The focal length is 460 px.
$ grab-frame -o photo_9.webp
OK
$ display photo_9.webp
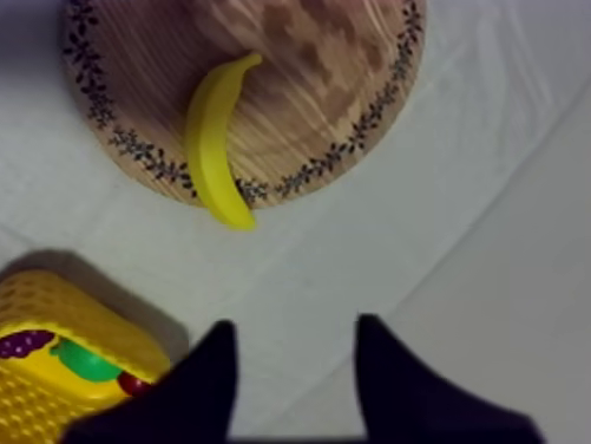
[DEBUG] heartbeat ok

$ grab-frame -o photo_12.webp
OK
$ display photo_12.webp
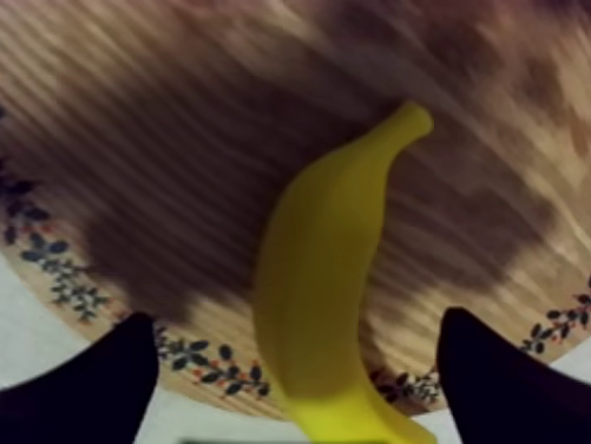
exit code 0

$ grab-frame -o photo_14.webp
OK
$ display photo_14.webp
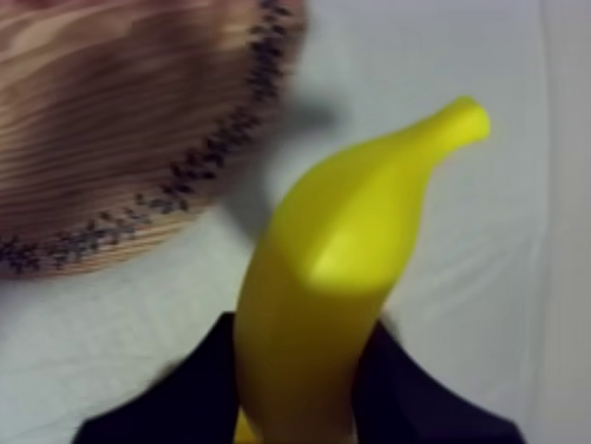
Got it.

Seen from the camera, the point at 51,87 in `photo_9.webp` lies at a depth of 29.5 cm.
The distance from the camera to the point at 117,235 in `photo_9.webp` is 37.6 cm.
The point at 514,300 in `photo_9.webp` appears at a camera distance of 48.6 cm.
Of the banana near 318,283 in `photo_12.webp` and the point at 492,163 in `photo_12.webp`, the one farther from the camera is the point at 492,163 in `photo_12.webp`.
